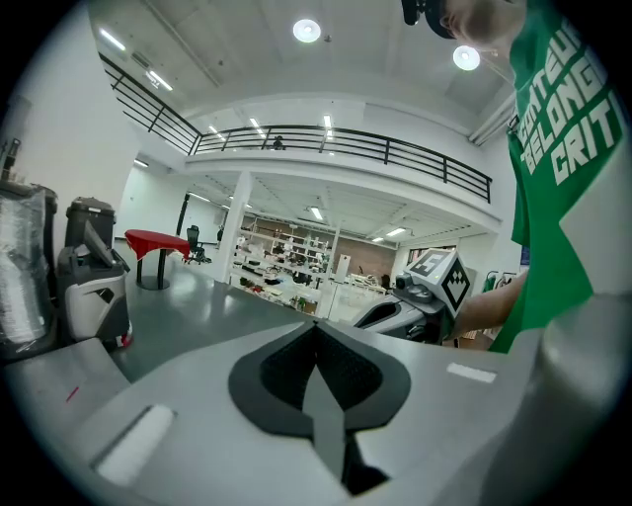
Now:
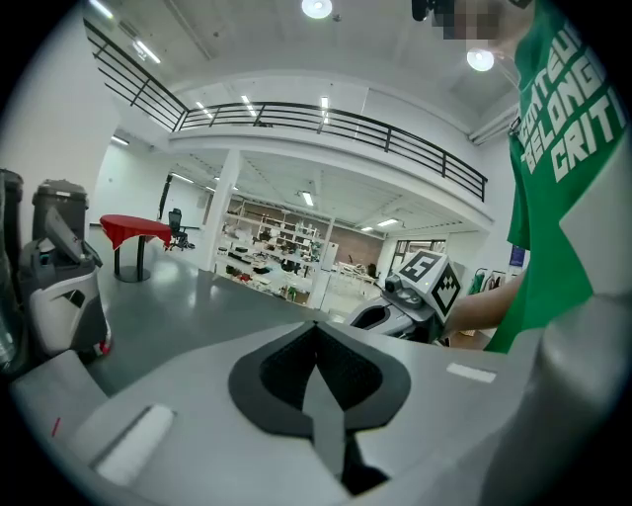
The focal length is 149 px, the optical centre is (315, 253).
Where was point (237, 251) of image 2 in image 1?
[250, 264]
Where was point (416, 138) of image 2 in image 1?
[415, 147]
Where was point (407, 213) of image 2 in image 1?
[414, 222]
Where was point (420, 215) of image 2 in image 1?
[428, 223]
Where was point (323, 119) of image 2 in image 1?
[325, 138]
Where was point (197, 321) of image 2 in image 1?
[210, 325]
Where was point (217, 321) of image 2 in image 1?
[229, 326]
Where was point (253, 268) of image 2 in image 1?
[264, 279]
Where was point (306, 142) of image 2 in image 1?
[309, 162]
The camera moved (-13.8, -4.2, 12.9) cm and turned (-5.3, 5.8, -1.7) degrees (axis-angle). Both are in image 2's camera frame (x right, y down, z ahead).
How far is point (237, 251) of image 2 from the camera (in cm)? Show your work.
Match in image 1: (250, 264)
Lens distortion: small
With the camera's turn undone = (250, 264) rotated by (5.3, -5.8, 1.7) degrees = (231, 248)
Disparity in x = 231 - 237 = -6 px, too small to triangulate
Estimated depth ≈ 279.5 cm
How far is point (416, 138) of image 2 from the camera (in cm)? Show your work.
Match in image 1: (415, 147)
Lens distortion: too large to triangulate
Estimated depth ≈ 221.4 cm
